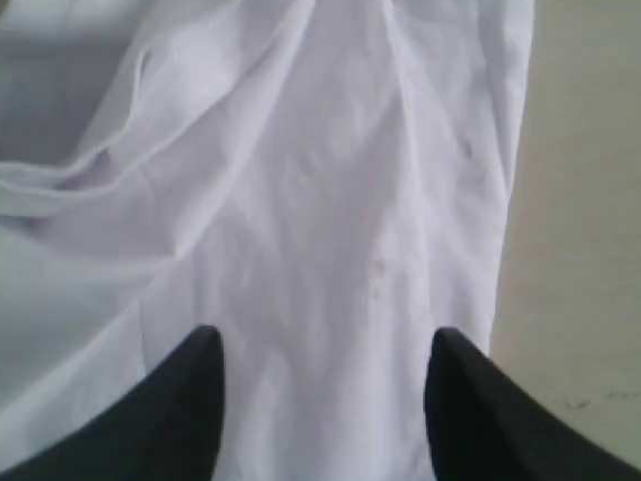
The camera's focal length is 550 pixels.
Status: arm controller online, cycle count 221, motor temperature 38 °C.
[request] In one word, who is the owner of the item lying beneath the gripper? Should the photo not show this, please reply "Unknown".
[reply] Unknown
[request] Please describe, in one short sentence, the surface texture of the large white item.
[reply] Its surface is marked by soft folds and wrinkles.
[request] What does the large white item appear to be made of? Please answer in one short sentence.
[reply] It appears to be made of thin, soft fabric.
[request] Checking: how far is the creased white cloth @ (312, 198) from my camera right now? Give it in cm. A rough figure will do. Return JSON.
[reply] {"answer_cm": 19}
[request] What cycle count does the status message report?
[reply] 221 cycles
